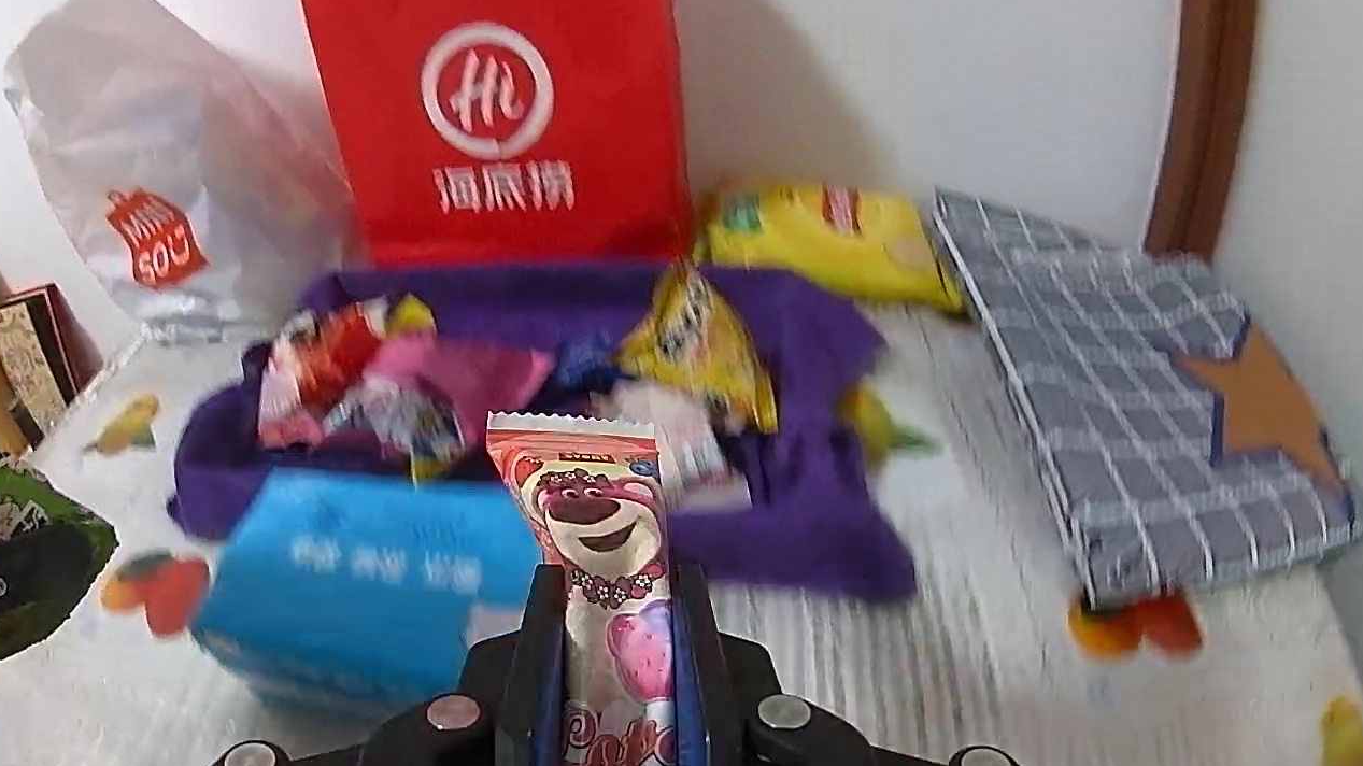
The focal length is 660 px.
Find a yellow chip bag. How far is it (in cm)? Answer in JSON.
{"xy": [691, 343], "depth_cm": 30.6}
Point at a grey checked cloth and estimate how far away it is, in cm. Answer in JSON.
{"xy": [1085, 324], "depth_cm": 35.9}
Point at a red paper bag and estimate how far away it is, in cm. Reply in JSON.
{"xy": [494, 52], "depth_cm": 34.0}
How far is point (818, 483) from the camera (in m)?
0.266
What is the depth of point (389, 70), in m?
0.355
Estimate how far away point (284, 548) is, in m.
0.228
